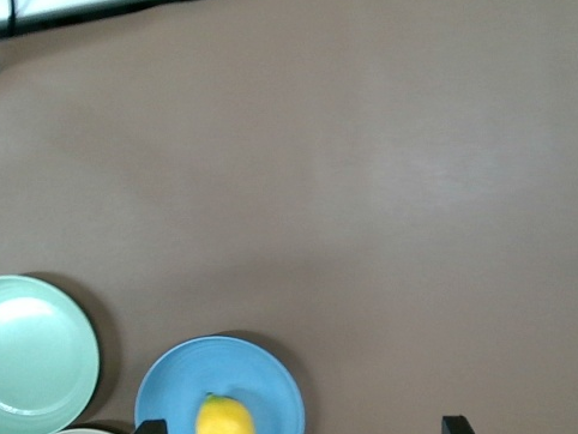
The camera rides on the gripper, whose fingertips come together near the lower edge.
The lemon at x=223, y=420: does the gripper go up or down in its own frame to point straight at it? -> down
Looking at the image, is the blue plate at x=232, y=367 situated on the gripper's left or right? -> left
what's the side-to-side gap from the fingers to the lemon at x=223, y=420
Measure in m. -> left 0.112 m
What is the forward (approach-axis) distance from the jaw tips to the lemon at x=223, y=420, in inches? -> 13.0 in
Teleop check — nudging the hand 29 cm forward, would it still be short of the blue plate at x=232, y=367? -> yes
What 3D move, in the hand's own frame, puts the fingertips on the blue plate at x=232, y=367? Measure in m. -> left 0.112 m, down 0.121 m, forward 0.383 m
